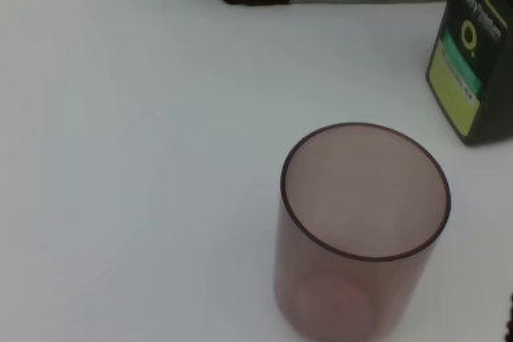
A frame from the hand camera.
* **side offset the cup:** 2.6 inches right.
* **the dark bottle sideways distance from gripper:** 5.4 inches right.
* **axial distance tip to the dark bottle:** 10.8 inches.
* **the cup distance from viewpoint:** 14.9 inches.
